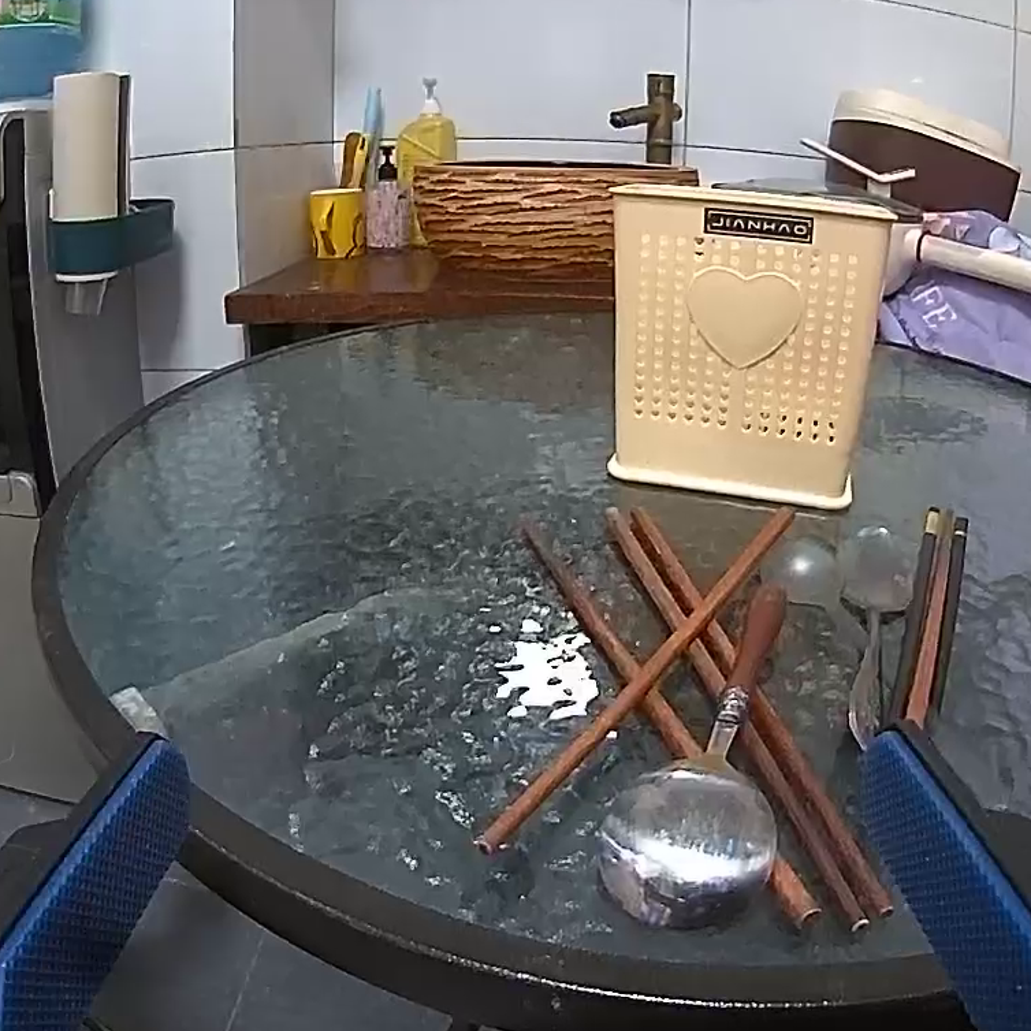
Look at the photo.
Roughly where is the dark wooden handle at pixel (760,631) relative to the camera, in cm? Use x right, y down, z forward for the axes and give x, y, z.
(8.4, 5.0, 29.1)

